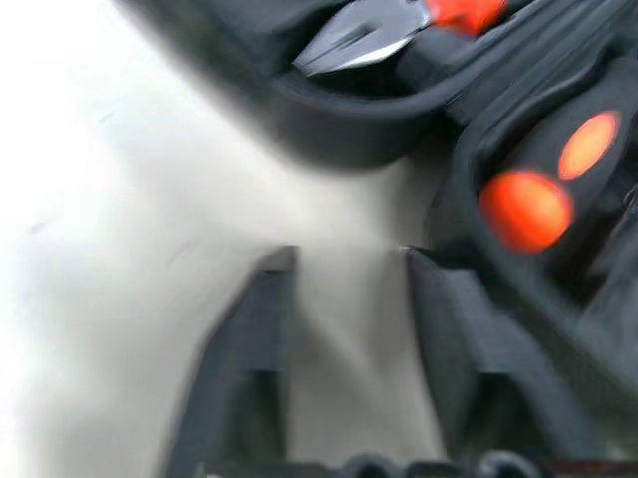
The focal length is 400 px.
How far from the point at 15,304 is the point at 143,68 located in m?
0.08

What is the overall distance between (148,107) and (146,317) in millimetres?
64

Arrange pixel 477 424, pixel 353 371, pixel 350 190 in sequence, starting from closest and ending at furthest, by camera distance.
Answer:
pixel 477 424 < pixel 353 371 < pixel 350 190

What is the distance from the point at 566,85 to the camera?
11.3 cm

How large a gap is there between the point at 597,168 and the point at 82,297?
0.455 feet

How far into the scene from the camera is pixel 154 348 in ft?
0.30

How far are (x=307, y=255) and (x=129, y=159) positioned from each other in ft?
0.18

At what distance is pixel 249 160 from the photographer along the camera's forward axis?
11.7 cm

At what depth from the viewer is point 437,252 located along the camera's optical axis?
8.8 cm

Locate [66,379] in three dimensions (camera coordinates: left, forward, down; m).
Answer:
(0.054, 0.084, 0.030)

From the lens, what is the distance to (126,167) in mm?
107

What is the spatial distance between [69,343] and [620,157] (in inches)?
6.02

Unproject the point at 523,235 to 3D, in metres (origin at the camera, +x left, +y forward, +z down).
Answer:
(-0.050, 0.095, -0.002)

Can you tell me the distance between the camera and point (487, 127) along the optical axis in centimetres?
9.9

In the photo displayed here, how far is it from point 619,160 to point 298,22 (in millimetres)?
99

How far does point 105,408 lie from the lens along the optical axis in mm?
82

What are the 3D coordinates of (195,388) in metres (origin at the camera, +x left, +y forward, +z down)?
(0.019, 0.060, 0.023)

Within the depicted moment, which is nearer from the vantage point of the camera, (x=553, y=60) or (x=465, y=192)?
(x=465, y=192)

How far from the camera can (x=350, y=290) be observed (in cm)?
10.4

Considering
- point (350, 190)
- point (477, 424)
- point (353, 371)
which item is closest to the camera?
point (477, 424)

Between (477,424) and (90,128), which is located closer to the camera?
(477,424)

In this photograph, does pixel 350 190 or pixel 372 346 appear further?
pixel 350 190

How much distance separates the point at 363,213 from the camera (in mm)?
115
